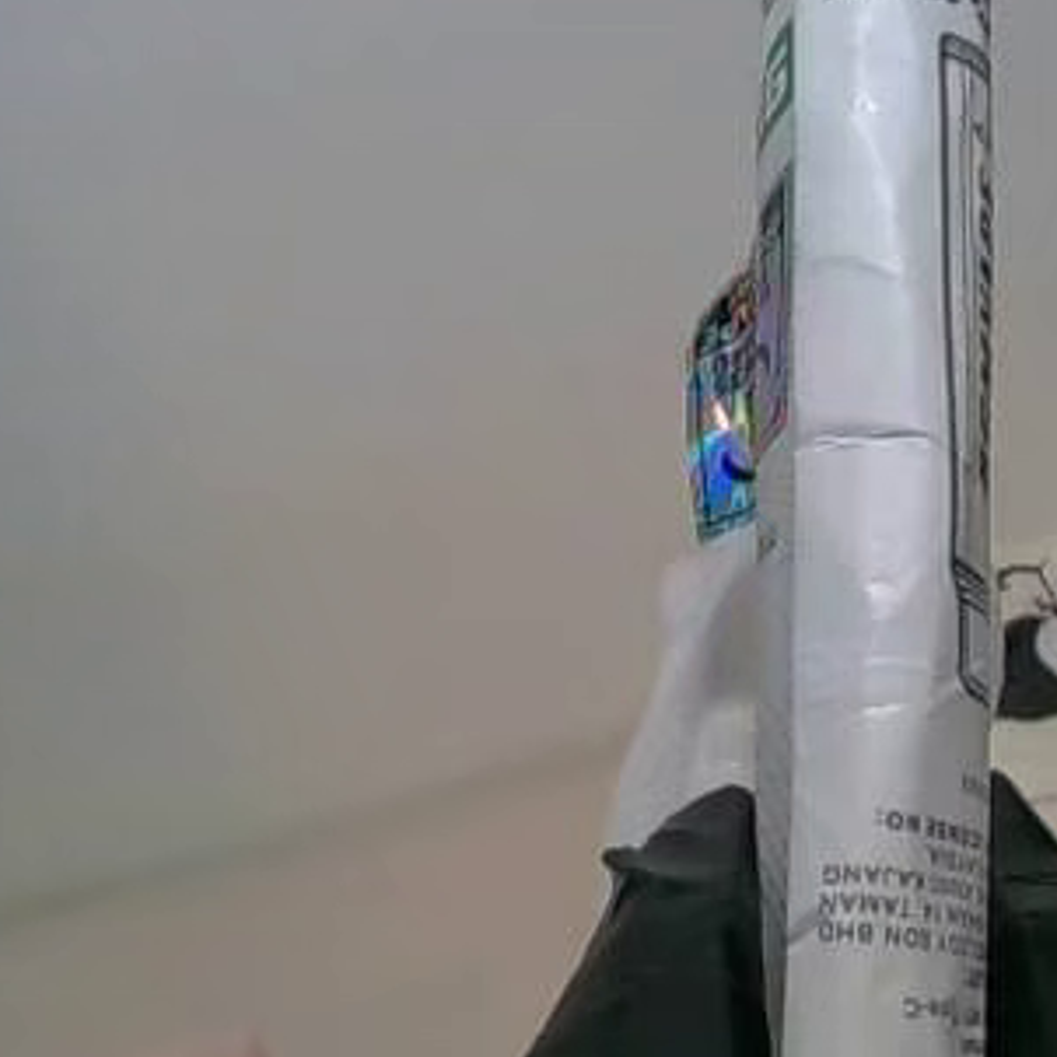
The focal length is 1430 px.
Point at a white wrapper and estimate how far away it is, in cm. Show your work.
Position in the image: (873, 82)
Edge pixels: (764, 675), (992, 675)
Apparent span = 992 - 764 = 228 px
Actual span ≈ 1.3 cm
Distance from the camera = focal length · actual span / apparent span = 1430 · 1.3 / 228 = 8.2 cm
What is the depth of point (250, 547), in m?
0.90
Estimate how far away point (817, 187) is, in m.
0.09
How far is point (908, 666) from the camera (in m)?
0.08
